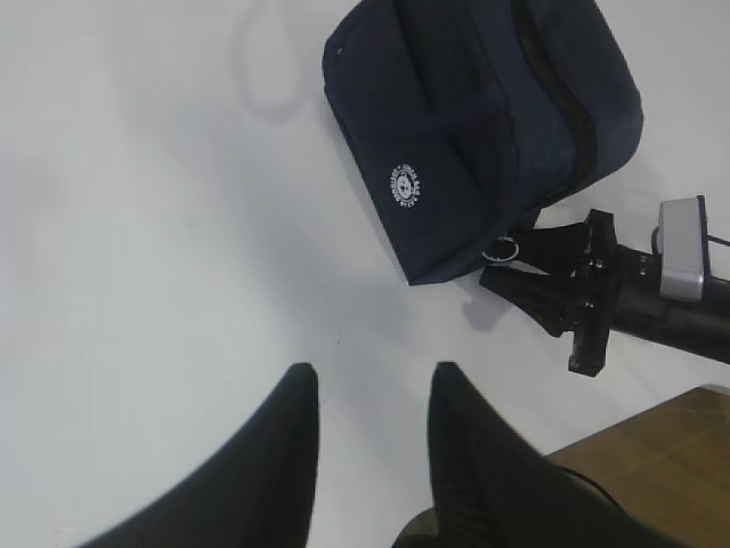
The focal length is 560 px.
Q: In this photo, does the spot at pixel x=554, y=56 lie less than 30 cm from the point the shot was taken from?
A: no
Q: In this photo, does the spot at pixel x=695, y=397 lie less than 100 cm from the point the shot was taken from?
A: yes
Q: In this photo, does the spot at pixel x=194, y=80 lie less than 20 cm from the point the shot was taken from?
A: no
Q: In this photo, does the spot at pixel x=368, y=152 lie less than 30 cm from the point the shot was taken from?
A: no
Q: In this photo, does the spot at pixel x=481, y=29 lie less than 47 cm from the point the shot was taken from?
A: yes
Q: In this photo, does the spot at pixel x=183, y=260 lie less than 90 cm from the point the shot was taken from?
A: yes
